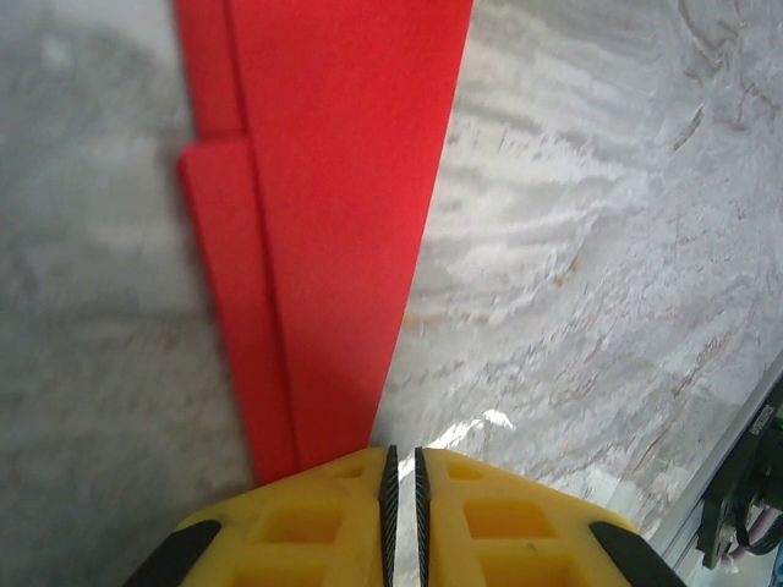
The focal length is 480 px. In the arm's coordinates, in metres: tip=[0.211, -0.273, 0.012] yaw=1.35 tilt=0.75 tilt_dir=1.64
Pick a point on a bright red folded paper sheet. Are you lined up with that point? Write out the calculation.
Bright red folded paper sheet: pixel (344, 184)
Spot straight below the gripper: (389, 464)
Offset right in the picture ≈ -0.010 m
Offset up in the picture ≈ 0.055 m
Picture right, in the arm's axes = (cos(yaw), sin(yaw)) = (cos(1.35), sin(1.35)) = (0.219, 0.976)
Picture up, in the arm's axes = (-sin(yaw), cos(yaw)) = (-0.976, 0.219)
Move = offset right * picture right + offset up * picture up = -0.010 * (0.219, 0.976) + 0.055 * (-0.976, 0.219) = (-0.056, 0.002) m
New position = tip + move = (0.211, -0.273) + (-0.056, 0.002) = (0.155, -0.271) m
Distance to move = sqrt((-0.056)^2 + 0.002^2) = 0.056 m
Lined up (within 0.02 m)? 0.056 >= 0.02, so no
